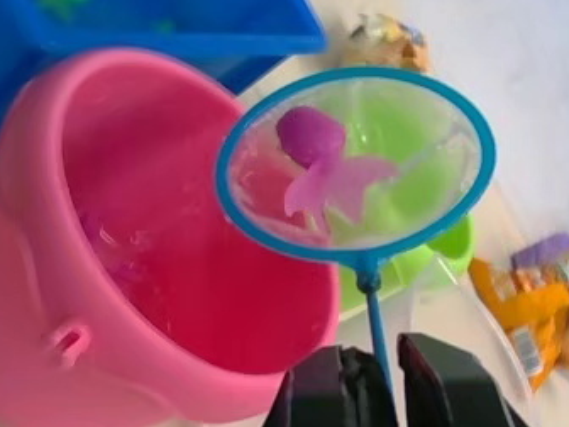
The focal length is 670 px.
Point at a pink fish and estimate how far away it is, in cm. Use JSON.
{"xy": [332, 180], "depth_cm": 18.6}
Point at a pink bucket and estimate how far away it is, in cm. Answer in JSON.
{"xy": [80, 346], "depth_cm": 17.4}
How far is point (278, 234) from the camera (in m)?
0.179
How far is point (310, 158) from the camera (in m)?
0.189
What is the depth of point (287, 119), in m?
0.194
